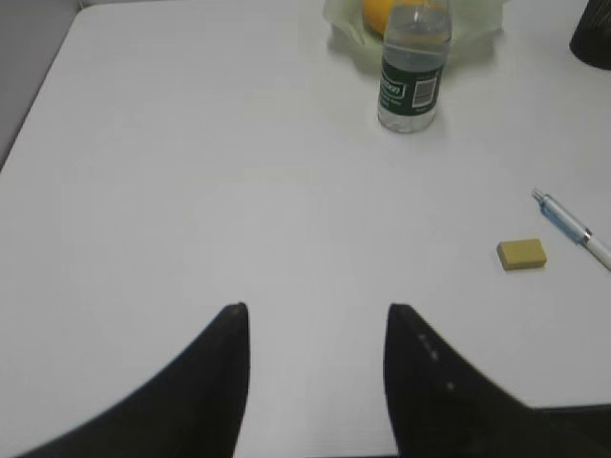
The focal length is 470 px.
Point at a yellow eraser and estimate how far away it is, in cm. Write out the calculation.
Pixel: (520, 253)
Edges: (500, 256), (544, 252)
Size in pixels = sqrt((544 - 500)^2 + (256 - 252)^2) = 44 px
Real size: about 3.4 cm
Distance = focal length * real size / size in pixels = 470 * 3.4 / 44 = 36.3 cm
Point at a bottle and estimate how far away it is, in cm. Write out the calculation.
Pixel: (418, 24)
Edges: (382, 62), (442, 67)
Size in pixels = sqrt((442 - 382)^2 + (67 - 62)^2) = 60 px
Real size: about 5.4 cm
Distance = focal length * real size / size in pixels = 470 * 5.4 / 60 = 42.3 cm
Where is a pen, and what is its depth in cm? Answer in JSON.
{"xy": [552, 210], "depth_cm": 40.6}
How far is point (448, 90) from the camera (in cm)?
51.9
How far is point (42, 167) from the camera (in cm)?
47.4
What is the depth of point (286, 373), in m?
0.34
